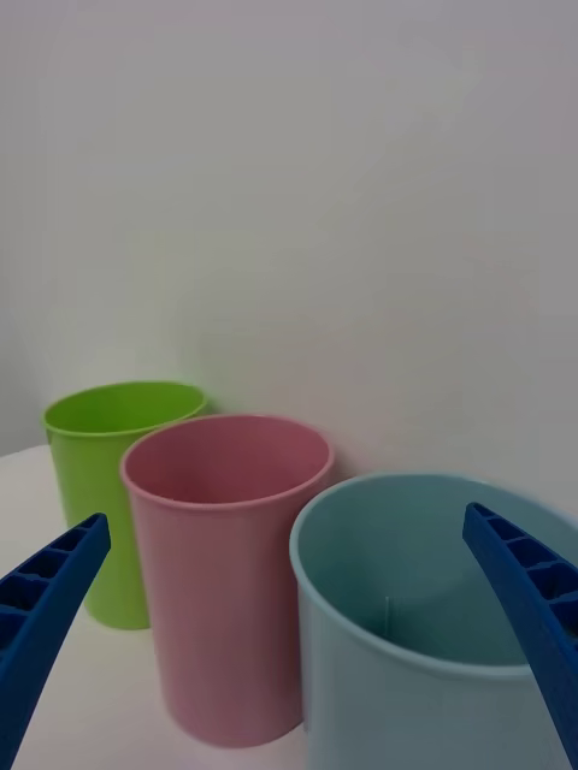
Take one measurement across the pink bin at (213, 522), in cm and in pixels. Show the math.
Real span ≈ 26.8 cm
Edges: (227, 415), (227, 746)
Span in pixels = 746 - 415 = 331 px
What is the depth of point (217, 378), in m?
0.539
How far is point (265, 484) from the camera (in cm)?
45.7
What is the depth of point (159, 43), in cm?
46.9
